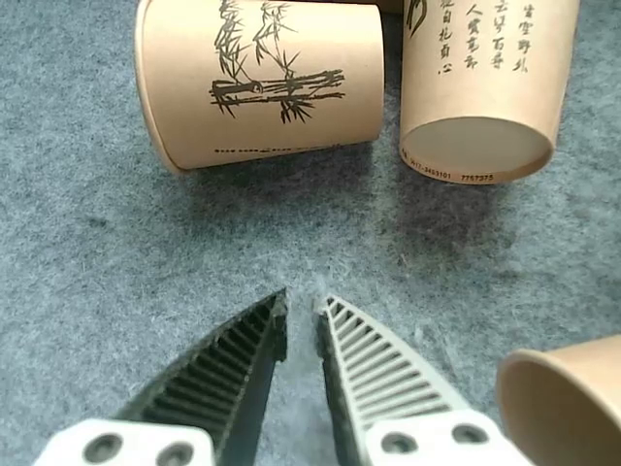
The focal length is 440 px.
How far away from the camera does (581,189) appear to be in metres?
0.178

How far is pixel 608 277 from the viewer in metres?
0.163

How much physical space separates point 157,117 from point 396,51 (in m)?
0.126

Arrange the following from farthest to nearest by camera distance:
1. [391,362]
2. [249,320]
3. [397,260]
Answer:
[397,260] > [249,320] > [391,362]

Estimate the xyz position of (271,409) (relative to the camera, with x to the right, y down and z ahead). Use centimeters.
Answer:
(-1.5, 6.7, 16.7)

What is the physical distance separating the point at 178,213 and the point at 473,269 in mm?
133

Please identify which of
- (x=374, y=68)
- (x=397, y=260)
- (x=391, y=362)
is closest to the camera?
(x=391, y=362)

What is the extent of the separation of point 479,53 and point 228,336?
0.117 meters

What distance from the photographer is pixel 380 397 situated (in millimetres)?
90

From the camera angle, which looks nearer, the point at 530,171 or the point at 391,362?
the point at 391,362

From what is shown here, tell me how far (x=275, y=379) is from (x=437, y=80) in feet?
0.406

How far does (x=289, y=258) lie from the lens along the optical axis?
188 mm

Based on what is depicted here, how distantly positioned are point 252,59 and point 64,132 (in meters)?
0.140

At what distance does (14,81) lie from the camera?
261 mm

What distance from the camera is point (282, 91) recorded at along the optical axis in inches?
6.27

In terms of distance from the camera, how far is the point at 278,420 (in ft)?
0.540

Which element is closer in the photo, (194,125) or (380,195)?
(194,125)

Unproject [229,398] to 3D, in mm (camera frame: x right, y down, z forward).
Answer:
(-17, 34, 90)

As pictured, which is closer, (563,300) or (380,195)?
(563,300)

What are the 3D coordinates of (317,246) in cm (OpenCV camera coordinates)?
(0.3, 0.5, 18.8)

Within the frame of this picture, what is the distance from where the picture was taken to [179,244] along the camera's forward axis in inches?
7.88

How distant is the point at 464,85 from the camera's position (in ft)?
0.465

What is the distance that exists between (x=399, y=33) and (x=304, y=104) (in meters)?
0.095
